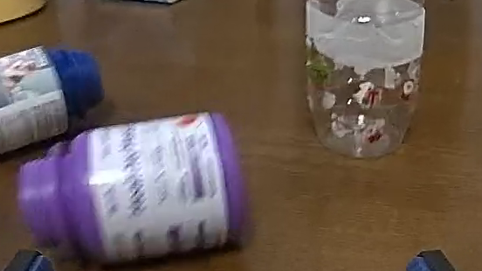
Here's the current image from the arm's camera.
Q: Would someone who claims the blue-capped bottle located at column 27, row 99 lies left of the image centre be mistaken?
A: no
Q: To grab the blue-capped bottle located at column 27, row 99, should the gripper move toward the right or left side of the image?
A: left
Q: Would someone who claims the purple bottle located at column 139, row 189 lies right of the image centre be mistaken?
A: yes
